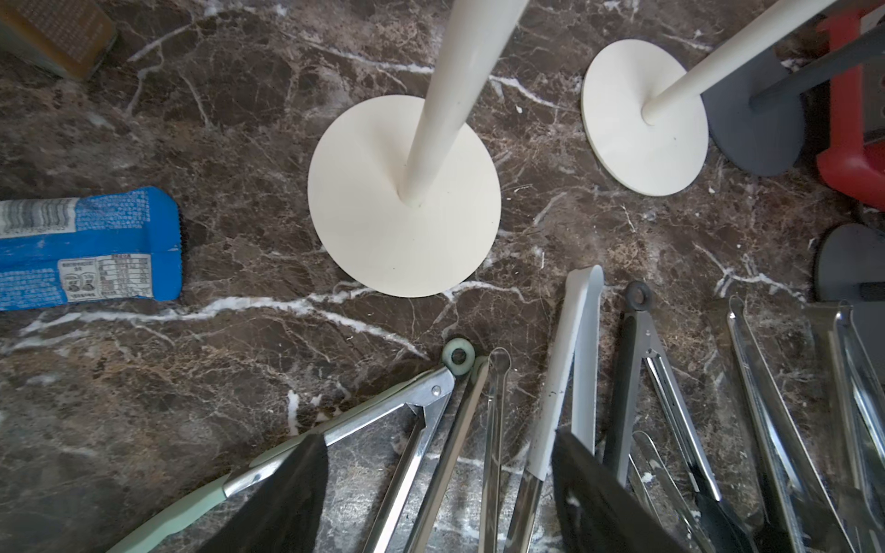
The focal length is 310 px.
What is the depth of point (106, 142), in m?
0.19
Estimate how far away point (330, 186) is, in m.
0.21
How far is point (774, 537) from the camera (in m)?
0.26
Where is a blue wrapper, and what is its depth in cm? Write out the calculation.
Location: (86, 249)
Edges: (85, 197), (92, 301)
Span in pixels = sqrt((92 - 85)^2 + (301 - 197)^2) = 104 px
Actual span ≈ 5.4 cm
Depth = focal length * actual span / span in pixels = 310 * 5.4 / 104 = 16.1 cm
